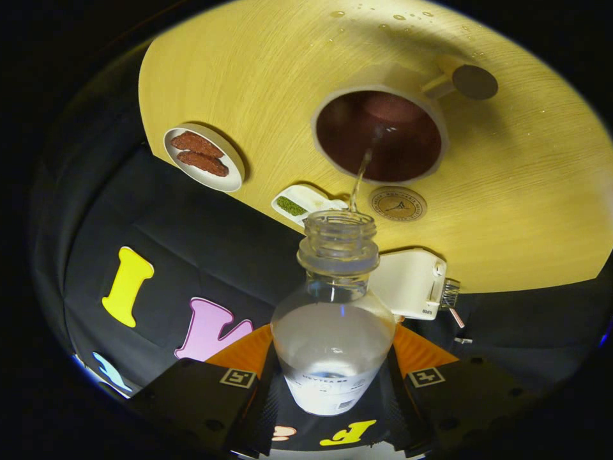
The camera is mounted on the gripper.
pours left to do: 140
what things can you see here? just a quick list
clear bottle, pot with a handle, oval dish, small white dish, round coaster, white box-like item, colorful letters, wooden table
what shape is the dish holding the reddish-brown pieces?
it's an oval dish.
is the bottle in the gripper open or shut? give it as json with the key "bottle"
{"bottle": "open"}
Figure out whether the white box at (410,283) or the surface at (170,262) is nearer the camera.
It looks like the white box at (410,283) is nearer.
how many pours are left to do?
there are 140 pours left to do.
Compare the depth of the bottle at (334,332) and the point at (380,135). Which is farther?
The point at (380,135), by depth.
